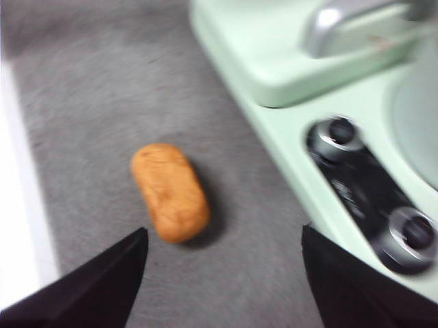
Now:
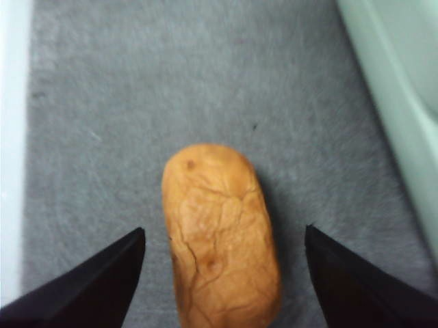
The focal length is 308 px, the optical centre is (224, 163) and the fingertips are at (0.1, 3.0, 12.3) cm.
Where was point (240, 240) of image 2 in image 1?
[178, 180]
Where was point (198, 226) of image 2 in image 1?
[155, 179]
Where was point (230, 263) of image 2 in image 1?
[175, 191]
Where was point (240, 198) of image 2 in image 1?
[174, 161]
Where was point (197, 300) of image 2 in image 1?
[162, 212]
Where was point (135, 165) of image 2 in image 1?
[113, 171]
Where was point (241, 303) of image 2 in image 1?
[185, 208]
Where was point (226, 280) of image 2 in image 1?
[175, 199]
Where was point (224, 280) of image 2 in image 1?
[174, 200]
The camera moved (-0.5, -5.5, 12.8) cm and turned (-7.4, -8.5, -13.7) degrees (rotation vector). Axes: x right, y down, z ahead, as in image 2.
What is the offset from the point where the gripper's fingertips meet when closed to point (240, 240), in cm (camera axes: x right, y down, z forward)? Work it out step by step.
Same point in image 1: (178, 180)
Lens distortion: small
Corrected for the turn = (178, 180) rotated by (7.4, 8.5, 13.7) degrees = (226, 135)
Shift in y = 135 - 240 = -105 px
Pixels from centre = 135 - 163 = -28 px
Depth = (focal length * move down - pixels from centre * move ahead) / shift = (308 * (-5.5) - (-28) * 12.8) / (-105) = (-1694 - (-358.4)) / (-105) = -1335.6 / (-105) = 12.7 cm
Right of the camera = (x - centre x) * depth / focal length = (240 - 224) * 12.7 / 308 = 0.7 cm
Down from the camera = (y - centre y) * depth / focal length = (240 - 163) * 12.7 / 308 = 3.2 cm
From the fingertips = (right, down, depth) - fingertips = (0.7, 3.2, 12.7) - (0.1, 3.0, 12.3) = (0.6, 0.2, 0.4) cm
Between the fingers? yes
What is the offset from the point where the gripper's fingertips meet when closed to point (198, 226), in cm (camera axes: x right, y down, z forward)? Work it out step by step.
Same point in image 1: (155, 179)
Lens distortion: small
Corrected for the turn = (155, 179) rotated by (7.4, 8.5, 13.7) degrees = (204, 128)
Shift in y = 128 - 226 = -98 px
Pixels from centre = 128 - 163 = -35 px
Depth = (focal length * move down - pixels from centre * move ahead) / shift = (308 * (-5.5) - (-35) * 12.8) / (-98) = (-1694 - (-448)) / (-98) = -1246 / (-98) = 12.7 cm
Right of the camera = (x - centre x) * depth / focal length = (198 - 224) * 12.7 / 308 = -1.1 cm
Down from the camera = (y - centre y) * depth / focal length = (226 - 163) * 12.7 / 308 = 2.6 cm
From the fingertips = (right, down, depth) - fingertips = (-1.1, 2.6, 12.7) - (0.1, 3.0, 12.3) = (-1.2, -0.4, 0.4) cm
Between the fingers? yes
